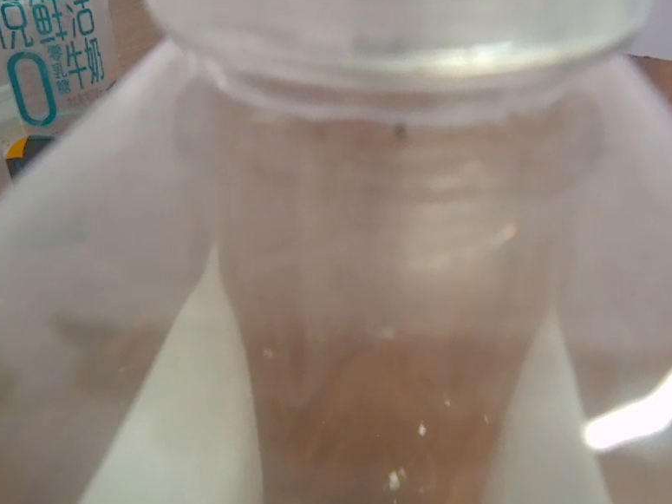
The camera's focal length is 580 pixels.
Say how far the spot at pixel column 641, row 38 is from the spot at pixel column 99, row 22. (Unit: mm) About 453mm
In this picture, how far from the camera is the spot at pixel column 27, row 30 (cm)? About 22.8cm
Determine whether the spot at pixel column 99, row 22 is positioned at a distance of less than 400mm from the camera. Yes
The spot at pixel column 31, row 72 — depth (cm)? About 23.7cm
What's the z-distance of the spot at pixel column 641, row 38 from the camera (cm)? About 50.3cm
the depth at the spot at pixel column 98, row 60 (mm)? About 256mm
